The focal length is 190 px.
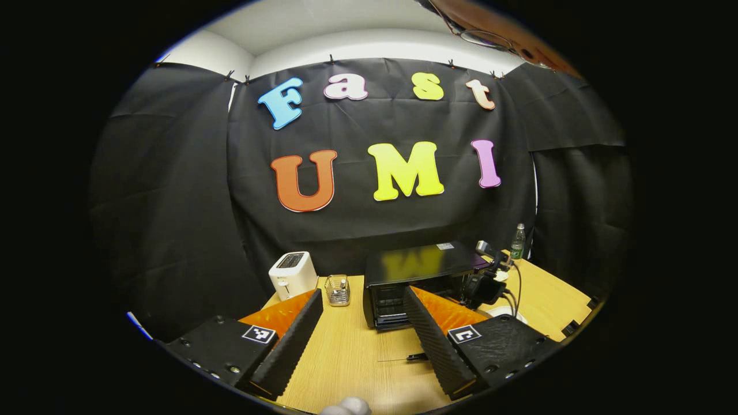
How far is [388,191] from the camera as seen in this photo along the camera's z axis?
0.780 m

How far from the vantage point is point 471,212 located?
792 millimetres

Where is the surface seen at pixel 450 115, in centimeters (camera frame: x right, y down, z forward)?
(42.5, -55.9, 74.9)

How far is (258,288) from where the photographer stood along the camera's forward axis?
758mm

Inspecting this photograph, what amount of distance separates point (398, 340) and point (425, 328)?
0.401 m

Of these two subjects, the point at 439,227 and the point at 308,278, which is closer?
the point at 308,278

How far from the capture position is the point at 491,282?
30.6 centimetres

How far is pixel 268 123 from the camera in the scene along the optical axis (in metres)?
0.696

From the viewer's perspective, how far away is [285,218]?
76.6cm

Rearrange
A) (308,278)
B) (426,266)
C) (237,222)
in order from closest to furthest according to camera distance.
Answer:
(426,266) → (308,278) → (237,222)

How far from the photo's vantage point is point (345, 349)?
13.30 inches

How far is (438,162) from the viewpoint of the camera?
0.777 metres

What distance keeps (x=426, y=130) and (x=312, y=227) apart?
730mm

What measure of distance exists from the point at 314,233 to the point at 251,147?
55.3 centimetres

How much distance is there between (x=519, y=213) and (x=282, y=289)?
1238 millimetres

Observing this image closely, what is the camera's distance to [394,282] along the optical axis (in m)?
0.375

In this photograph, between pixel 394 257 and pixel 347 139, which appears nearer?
pixel 394 257

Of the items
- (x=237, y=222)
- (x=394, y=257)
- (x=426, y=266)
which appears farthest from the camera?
(x=237, y=222)

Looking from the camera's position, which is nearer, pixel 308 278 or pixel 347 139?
pixel 308 278

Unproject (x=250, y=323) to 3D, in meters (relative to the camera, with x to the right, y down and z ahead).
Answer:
(-0.069, 0.075, 0.072)

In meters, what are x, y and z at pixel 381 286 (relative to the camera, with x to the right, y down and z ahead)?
(0.033, 0.186, 0.371)

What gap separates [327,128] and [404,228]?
0.611 metres

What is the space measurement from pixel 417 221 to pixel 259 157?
797mm
